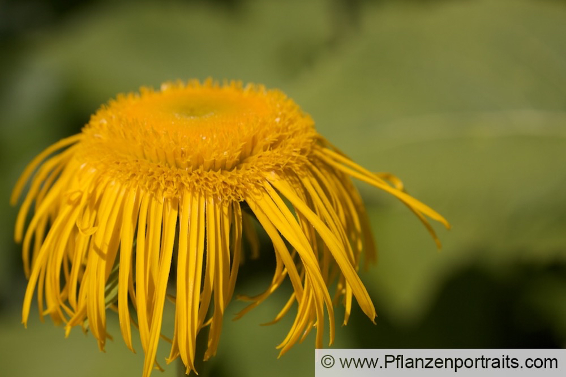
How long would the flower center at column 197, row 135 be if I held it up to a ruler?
1.4 inches
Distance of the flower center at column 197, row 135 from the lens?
5.4 inches
